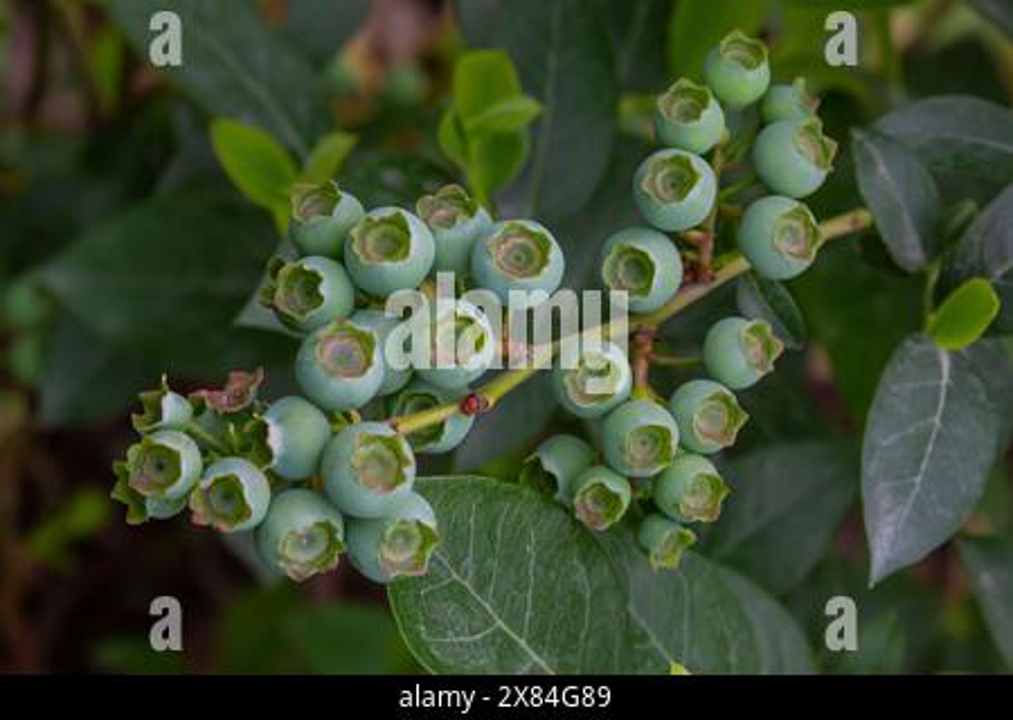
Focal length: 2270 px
[request] Can I get the width of the green leaf near (926,451)? Answer in cm. Format: JSON
[reply] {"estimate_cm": 1.6}
[request] checking depth order, the green leaf near (926,451) or the green fruit near (300,534) nearer the camera? Format: JSON
[reply] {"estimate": "green fruit"}
[request] How far apart are the green leaf near (926,451) and the green fruit near (300,534) in real space, point to point? Answer in cm. Format: JSON
[reply] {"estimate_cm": 8.7}
